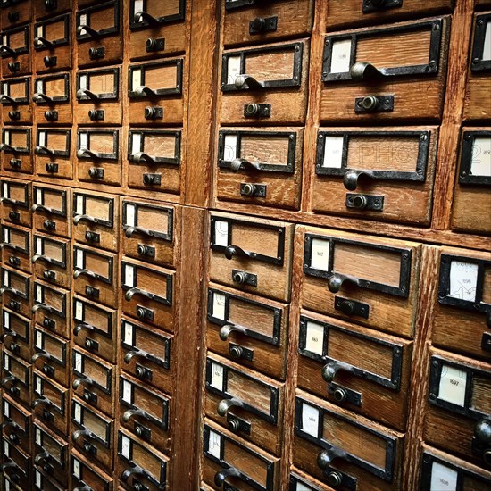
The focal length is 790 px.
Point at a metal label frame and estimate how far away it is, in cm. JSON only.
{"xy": [383, 31], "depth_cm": 86.3}
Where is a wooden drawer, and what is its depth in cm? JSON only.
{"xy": [386, 72], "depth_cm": 85.9}
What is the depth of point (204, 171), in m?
1.081
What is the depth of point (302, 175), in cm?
96.2
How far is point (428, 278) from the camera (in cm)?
85.1
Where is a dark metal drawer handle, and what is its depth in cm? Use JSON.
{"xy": [340, 280], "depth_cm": 89.8}
